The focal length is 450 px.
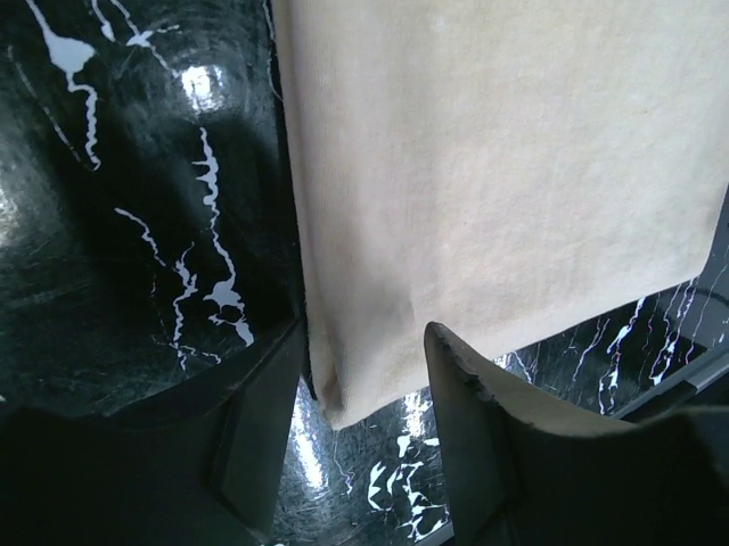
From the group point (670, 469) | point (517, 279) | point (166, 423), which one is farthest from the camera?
point (517, 279)

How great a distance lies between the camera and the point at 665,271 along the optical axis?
0.235 metres

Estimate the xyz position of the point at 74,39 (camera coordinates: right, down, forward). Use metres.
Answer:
(-0.063, -0.051, 0.094)

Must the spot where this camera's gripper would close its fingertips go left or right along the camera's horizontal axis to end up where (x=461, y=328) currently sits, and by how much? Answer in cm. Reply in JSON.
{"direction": "right", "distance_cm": 4.0}

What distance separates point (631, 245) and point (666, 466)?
8.09 inches

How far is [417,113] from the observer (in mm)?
134

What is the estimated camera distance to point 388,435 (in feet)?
0.661

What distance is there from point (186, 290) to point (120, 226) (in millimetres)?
25

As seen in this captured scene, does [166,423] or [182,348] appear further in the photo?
[182,348]

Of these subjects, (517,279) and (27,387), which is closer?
(27,387)

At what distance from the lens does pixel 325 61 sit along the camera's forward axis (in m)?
0.113

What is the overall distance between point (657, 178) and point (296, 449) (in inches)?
7.80

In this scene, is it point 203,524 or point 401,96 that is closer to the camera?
point 203,524

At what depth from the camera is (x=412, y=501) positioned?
0.234 metres

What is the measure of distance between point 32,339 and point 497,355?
0.167m

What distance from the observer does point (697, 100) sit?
19.0 centimetres

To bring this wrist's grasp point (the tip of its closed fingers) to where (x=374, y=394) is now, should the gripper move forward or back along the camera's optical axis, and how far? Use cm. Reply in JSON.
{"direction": "forward", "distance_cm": 1.9}

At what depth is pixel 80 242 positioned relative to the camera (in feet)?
0.362

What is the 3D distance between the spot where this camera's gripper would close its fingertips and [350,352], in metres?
0.009

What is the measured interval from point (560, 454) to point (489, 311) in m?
0.138

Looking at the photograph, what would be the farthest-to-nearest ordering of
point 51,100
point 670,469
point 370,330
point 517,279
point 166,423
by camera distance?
point 517,279, point 370,330, point 51,100, point 166,423, point 670,469

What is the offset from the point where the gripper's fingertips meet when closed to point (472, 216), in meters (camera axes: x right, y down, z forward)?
(0.040, -0.041, 0.011)

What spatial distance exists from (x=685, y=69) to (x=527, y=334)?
0.127 m

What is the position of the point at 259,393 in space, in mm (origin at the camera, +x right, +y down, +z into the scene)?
(-23, 25, 96)

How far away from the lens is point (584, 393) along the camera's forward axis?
0.923ft

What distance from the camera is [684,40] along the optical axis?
0.173 metres

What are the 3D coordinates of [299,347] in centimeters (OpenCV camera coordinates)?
(-2.3, 2.4, 15.0)
